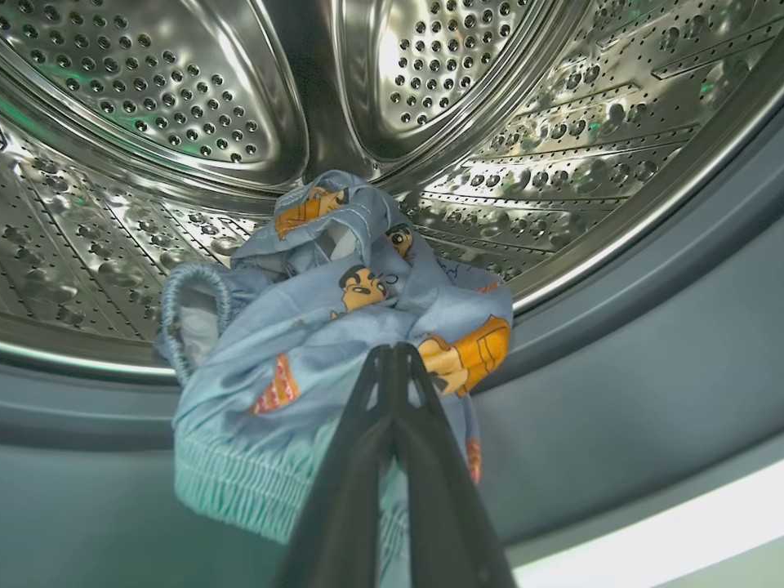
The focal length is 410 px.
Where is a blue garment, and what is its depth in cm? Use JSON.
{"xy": [338, 287], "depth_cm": 16.2}
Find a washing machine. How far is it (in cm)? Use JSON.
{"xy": [643, 152], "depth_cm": 27.7}
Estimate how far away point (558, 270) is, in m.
0.174
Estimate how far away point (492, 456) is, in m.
0.135
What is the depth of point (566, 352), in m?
0.152
